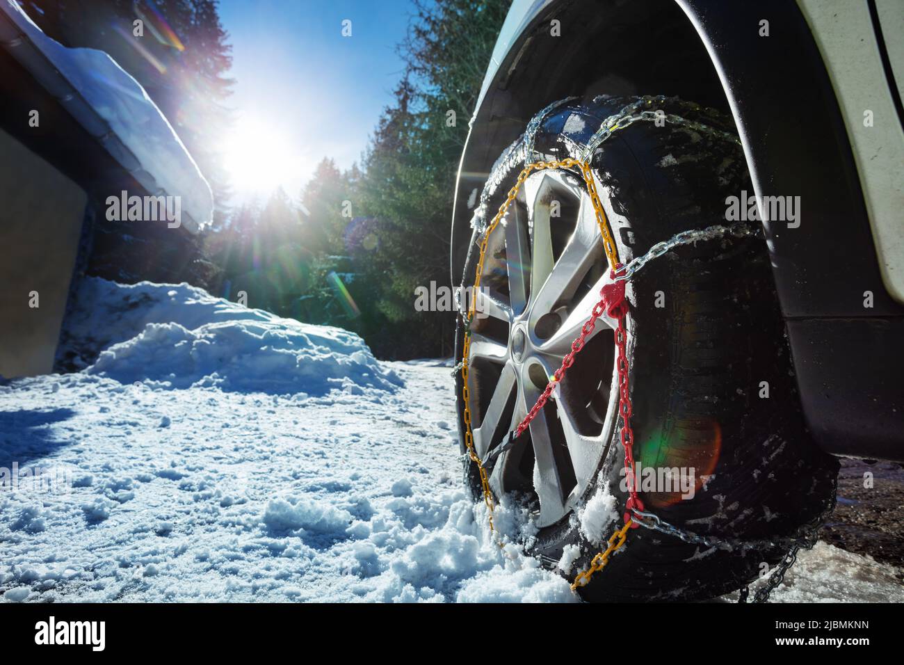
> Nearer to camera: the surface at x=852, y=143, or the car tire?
the surface at x=852, y=143
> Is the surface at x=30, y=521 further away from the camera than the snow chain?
yes
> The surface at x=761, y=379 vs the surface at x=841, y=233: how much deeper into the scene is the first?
approx. 3.4 inches
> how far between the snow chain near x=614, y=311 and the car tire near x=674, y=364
approx. 3.9 inches
